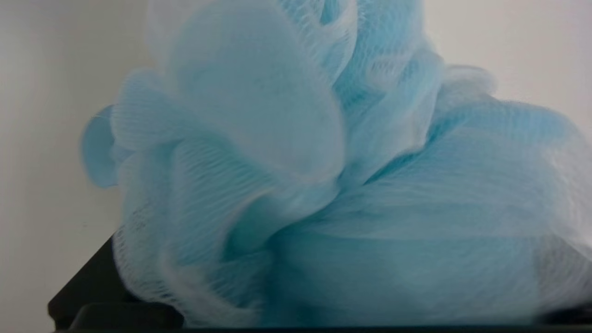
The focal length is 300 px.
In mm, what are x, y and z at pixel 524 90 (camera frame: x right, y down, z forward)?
(112, -36, 143)

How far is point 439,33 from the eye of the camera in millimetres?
141

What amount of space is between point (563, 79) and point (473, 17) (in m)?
0.053

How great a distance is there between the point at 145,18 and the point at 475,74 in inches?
6.40

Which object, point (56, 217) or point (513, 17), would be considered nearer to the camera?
point (513, 17)

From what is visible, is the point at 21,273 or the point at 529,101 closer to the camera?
the point at 529,101

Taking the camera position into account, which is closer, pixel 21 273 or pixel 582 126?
pixel 582 126

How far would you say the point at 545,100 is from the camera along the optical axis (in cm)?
14.3

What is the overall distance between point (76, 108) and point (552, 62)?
23.8cm

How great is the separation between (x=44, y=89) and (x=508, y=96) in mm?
235

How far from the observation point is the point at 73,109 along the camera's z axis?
0.507ft

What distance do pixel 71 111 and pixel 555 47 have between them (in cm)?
24.2

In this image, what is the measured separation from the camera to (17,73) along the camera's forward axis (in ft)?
0.502

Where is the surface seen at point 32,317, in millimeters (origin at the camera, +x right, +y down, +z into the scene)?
(-154, 90, 175)

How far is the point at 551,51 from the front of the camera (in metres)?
0.140

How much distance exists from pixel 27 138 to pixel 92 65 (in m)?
0.054

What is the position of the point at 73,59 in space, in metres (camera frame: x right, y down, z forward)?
(-0.112, -0.053, 0.151)

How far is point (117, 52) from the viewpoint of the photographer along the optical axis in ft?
0.489

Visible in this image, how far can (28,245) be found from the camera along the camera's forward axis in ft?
0.551

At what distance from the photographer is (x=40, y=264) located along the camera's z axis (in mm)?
169

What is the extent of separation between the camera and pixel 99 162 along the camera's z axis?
149 mm
